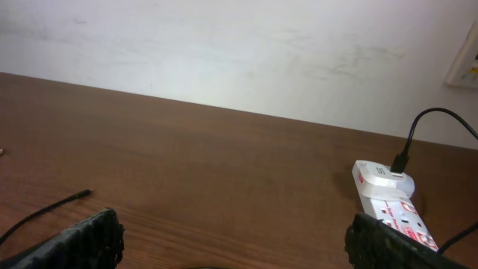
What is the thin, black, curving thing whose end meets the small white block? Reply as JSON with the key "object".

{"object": "cable"}

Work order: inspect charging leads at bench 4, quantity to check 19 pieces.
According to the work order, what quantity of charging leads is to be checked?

The quantity to be checked is 19 pieces.

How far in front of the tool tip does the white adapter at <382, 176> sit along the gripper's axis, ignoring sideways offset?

21 cm.

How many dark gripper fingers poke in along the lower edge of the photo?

There are two gripper fingers.

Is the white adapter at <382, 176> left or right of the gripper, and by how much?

20 cm right.

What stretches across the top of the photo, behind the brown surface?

A white wall

